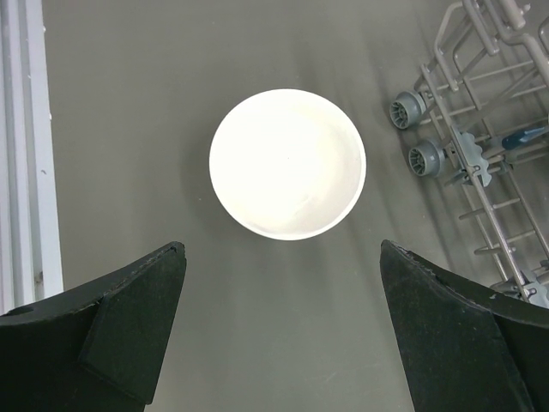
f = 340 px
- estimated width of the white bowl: 114 mm
